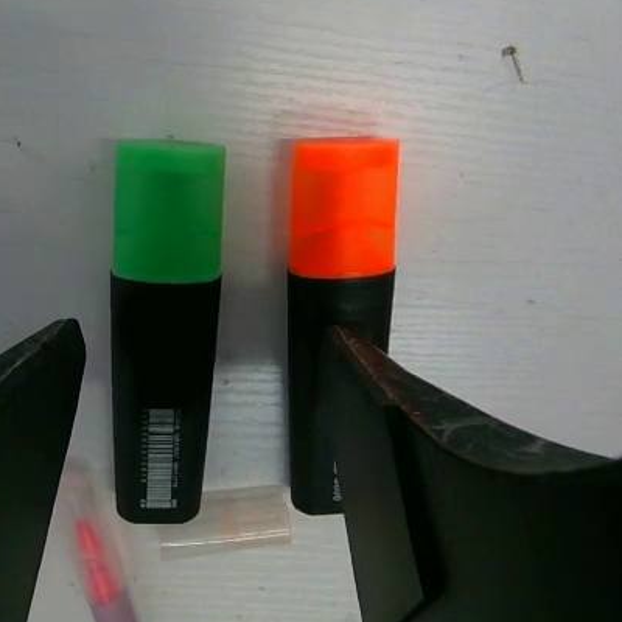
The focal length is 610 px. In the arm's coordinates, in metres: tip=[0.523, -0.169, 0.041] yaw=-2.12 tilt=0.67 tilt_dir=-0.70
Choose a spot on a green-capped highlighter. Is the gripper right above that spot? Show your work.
Green-capped highlighter: at (168, 181)
Going straight down, the gripper lands at: (199, 335)
Offset right in the picture ≈ -0.007 m
Offset up in the picture ≈ 0.038 m
Picture right, in the arm's axes = (cos(yaw), sin(yaw)) = (cos(-2.12), sin(-2.12)) = (-0.522, -0.853)
Picture up, in the arm's axes = (-sin(yaw), cos(yaw)) = (0.853, -0.522)
Move = offset right × picture right + offset up × picture up = -0.007 × (-0.522, -0.853) + 0.038 × (0.853, -0.522) = (0.036, -0.014) m
New position = tip + move = (0.523, -0.169) + (0.036, -0.014) = (0.559, -0.183) m
Length of the move = √(0.036² + (-0.014)²) = 0.039 m
Lined up (within 0.02 m)? 0.039 ≥ 0.02, so no
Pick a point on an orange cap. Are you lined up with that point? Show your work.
Orange cap: at (345, 178)
Going straight down, the gripper lands at: (199, 335)
Offset right in the picture ≈ 0.035 m
Offset up in the picture ≈ 0.039 m
Picture right, in the arm's axes = (cos(yaw), sin(yaw)) = (cos(-2.12), sin(-2.12)) = (-0.522, -0.853)
Picture up, in the arm's axes = (-sin(yaw), cos(yaw)) = (0.853, -0.522)
Move = offset right × picture right + offset up × picture up = 0.035 × (-0.522, -0.853) + 0.039 × (0.853, -0.522) = (0.015, -0.050) m
New position = tip + move = (0.523, -0.169) + (0.015, -0.050) = (0.538, -0.219) m
Length of the move = √(0.015² + (-0.050)²) = 0.052 m
Lined up (within 0.02 m)? 0.052 ≥ 0.02, so no
